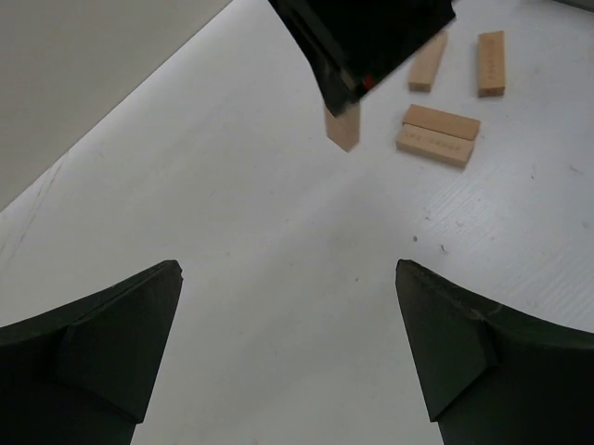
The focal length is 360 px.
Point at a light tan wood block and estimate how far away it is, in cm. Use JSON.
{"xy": [440, 147], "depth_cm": 36.9}
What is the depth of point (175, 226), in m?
0.463
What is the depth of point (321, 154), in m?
0.429
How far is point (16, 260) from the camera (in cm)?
54.0
